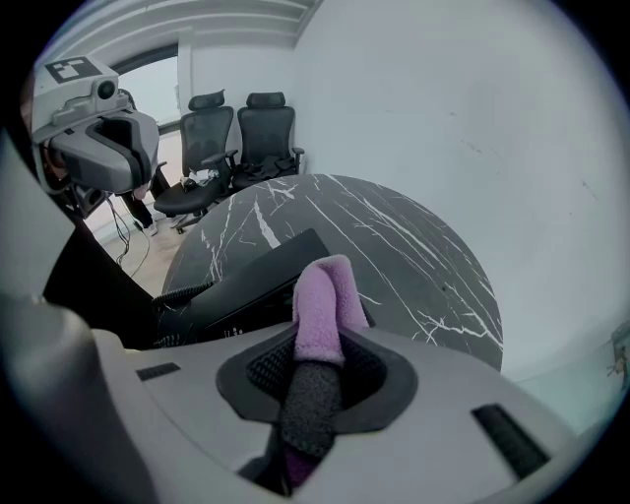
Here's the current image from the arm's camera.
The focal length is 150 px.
* **pixel (348, 334) depth (from camera):** 3.4 in
* **range to pixel (232, 227):** 11.5 in
* **range pixel (232, 227) to pixel (447, 253):** 21.5 in
* **nearest to cam (pixel (219, 317)|pixel (447, 253)):** pixel (219, 317)
* **depth reading for pixel (211, 235):** 10.6 in
* **distance from pixel (250, 161) to pixel (211, 235):** 49.8 in
